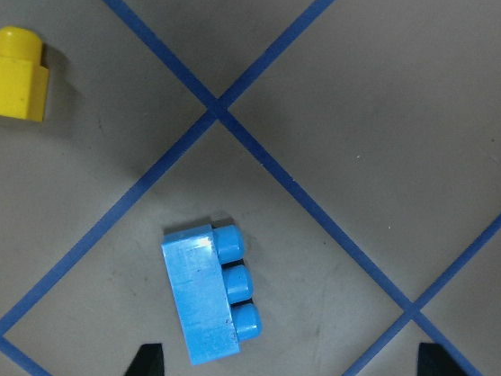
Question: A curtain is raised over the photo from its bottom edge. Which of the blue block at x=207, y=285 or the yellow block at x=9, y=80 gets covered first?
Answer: the blue block

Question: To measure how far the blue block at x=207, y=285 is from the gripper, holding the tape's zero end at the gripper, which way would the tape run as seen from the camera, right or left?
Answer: left

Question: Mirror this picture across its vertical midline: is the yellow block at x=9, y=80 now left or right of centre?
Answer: right

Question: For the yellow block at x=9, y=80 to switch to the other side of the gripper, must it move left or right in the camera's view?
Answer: right

